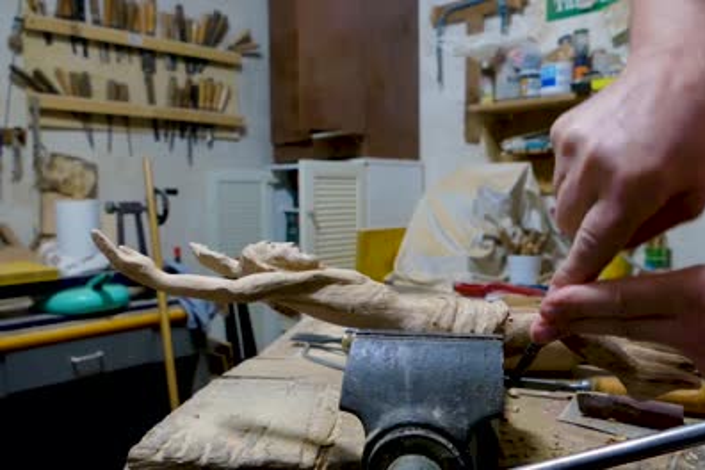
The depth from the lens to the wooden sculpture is 0.550 meters.
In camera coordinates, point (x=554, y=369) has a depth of 0.649 meters.
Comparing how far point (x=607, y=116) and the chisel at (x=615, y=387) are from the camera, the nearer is point (x=607, y=116).
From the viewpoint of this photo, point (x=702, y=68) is 0.412 meters away.
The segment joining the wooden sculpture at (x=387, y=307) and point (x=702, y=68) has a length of 0.307 meters.
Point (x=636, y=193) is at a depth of 0.399 meters.
